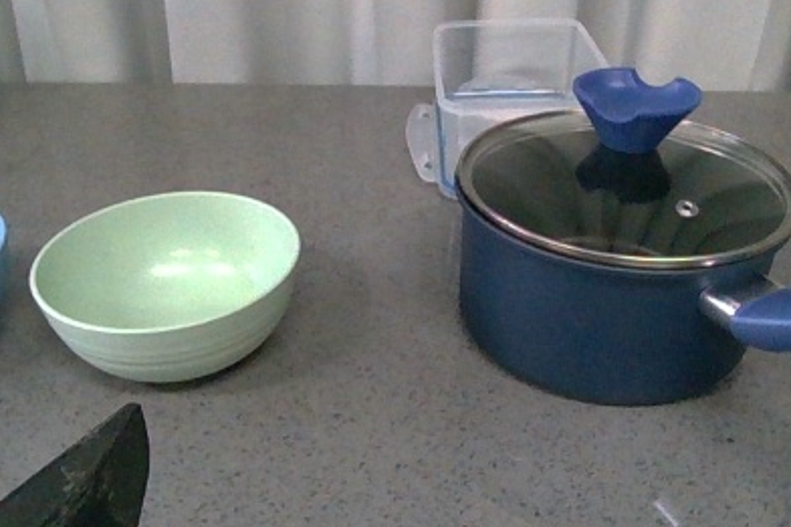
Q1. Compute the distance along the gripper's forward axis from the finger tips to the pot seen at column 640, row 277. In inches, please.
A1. Roughly 8.5 inches.

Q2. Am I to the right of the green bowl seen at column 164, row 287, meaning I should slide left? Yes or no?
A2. Yes.

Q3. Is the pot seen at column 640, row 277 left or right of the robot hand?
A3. Right.

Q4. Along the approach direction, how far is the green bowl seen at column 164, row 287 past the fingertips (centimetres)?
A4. Roughly 31.3 centimetres.

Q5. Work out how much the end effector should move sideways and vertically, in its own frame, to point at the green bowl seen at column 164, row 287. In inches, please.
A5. 5.6 inches left, 7.2 inches down.

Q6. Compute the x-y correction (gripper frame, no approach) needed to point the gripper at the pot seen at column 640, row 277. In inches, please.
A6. 3.8 inches right, 4.5 inches down.

